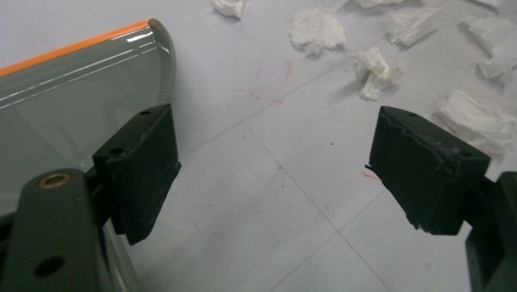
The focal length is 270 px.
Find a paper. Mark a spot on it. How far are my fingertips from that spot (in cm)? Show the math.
Where the fingertips would meet: pixel (270, 134), depth: about 10.8 cm
Paper: pixel (316, 33), depth: about 22.7 cm
Forward = object depth - fingertip depth = 22.7 - 10.8 = 11.9 cm
Right of the fingertips: about 4.5 cm
Down from the fingertips: about -9.3 cm
Straight-line distance = sqrt(forward^2 + right^2 + down^2) = sqrt(11.9^2 + 4.5^2 + (-9.3)^2) = 15.8 cm
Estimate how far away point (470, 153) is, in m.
0.071
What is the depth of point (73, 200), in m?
0.062
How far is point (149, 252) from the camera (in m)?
0.140
